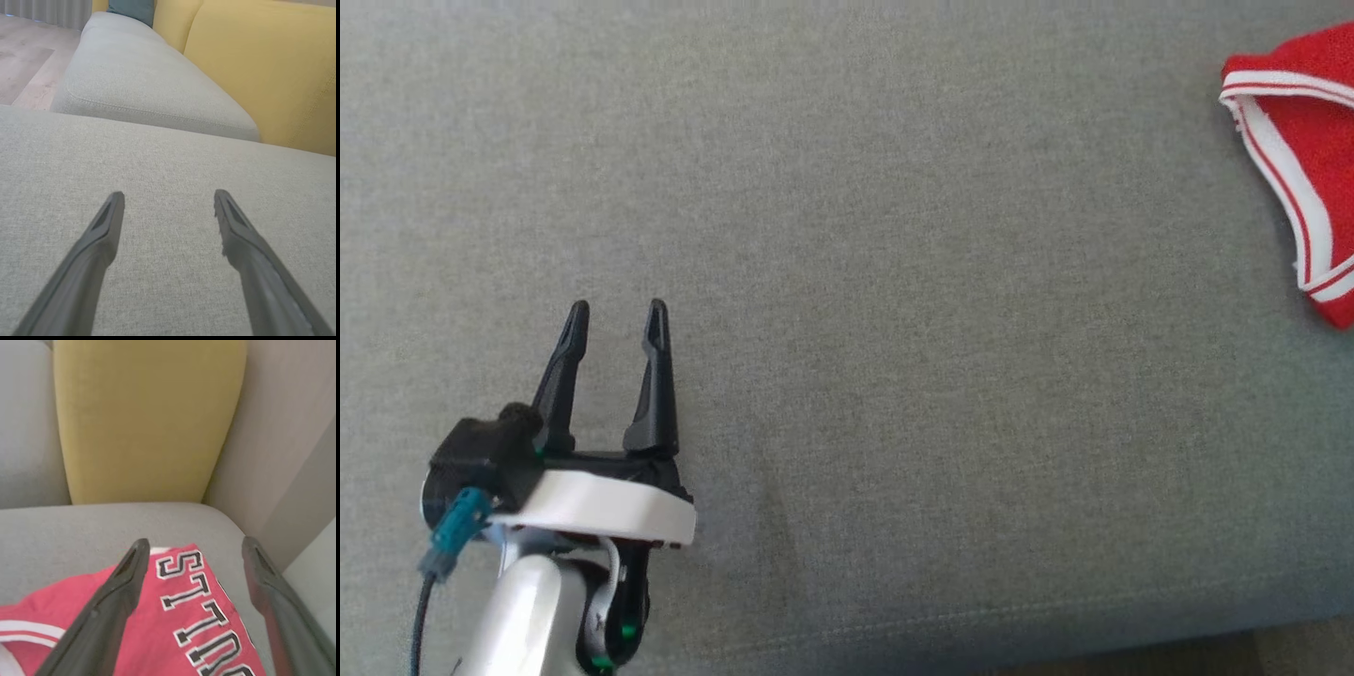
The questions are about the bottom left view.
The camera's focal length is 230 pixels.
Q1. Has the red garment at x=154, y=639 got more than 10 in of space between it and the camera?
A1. No

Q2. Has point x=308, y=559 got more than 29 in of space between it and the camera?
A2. No

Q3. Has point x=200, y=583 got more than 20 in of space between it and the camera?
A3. No

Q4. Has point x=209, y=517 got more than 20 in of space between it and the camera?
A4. No

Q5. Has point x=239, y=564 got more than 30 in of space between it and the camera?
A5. No

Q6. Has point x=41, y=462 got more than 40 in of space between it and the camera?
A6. No

